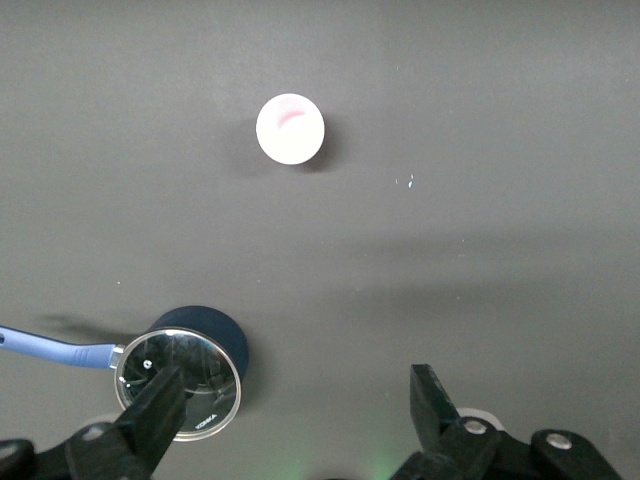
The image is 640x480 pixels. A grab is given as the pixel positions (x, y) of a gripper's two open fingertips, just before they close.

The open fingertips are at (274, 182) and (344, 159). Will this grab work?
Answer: No

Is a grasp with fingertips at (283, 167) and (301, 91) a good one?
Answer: Yes

